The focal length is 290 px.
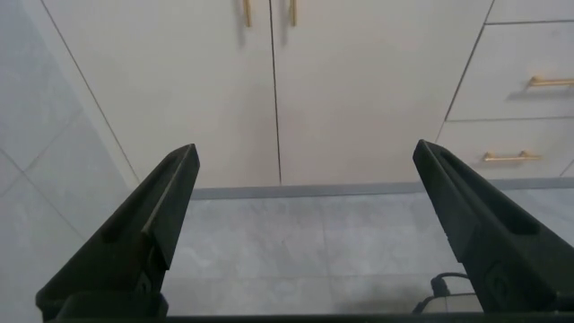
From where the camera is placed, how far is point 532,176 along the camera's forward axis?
32.46 inches

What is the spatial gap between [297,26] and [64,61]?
1.540 feet

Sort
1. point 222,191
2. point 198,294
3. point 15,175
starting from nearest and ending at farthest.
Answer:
point 15,175 < point 198,294 < point 222,191

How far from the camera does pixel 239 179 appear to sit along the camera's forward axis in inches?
32.08

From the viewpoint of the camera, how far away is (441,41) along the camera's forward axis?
1.834 ft

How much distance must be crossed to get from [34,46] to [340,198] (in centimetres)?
81.3

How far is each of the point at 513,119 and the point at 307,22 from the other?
1.823 feet

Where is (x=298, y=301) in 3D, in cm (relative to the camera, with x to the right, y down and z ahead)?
(3.5, 33.2, 70.7)

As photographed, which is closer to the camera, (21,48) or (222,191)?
(21,48)

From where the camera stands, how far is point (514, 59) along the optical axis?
1.920ft

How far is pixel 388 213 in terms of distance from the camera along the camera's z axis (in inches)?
34.54

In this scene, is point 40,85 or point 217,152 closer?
point 40,85

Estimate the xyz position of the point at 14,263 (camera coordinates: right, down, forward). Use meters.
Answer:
(-0.463, 0.168, 0.496)

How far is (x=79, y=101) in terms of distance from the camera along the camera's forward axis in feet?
2.07

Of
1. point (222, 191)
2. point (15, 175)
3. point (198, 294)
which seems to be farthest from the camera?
point (222, 191)

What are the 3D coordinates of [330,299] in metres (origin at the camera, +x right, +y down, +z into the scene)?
(0.114, 0.326, 0.707)

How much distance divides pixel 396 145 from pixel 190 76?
1.704 feet

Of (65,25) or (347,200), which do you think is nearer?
(65,25)

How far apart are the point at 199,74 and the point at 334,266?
0.58 m

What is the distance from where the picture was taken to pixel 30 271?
20.51 inches

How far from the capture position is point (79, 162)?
629 mm

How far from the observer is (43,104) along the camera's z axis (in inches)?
21.59

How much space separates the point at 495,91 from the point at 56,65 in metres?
0.93
